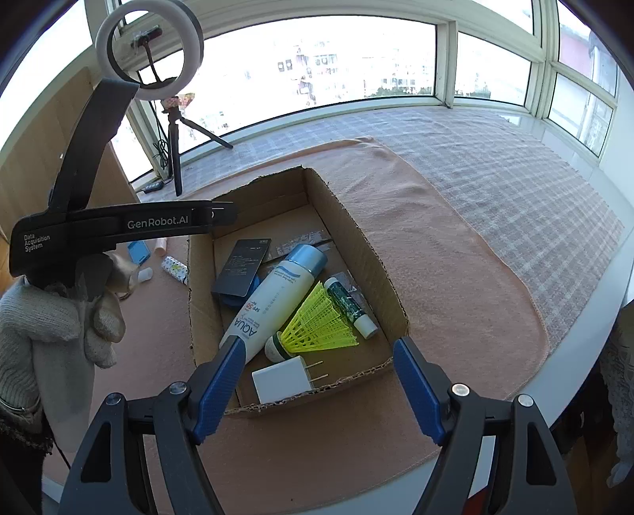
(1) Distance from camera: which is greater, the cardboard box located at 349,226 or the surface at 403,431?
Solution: The cardboard box located at 349,226.
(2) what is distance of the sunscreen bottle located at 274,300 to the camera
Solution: 22.4 cm.
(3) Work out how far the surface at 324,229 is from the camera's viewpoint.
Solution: 30.2 cm.
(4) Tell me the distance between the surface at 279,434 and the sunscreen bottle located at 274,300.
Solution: 12.5 cm.
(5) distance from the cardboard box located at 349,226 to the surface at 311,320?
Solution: 10.1 cm.
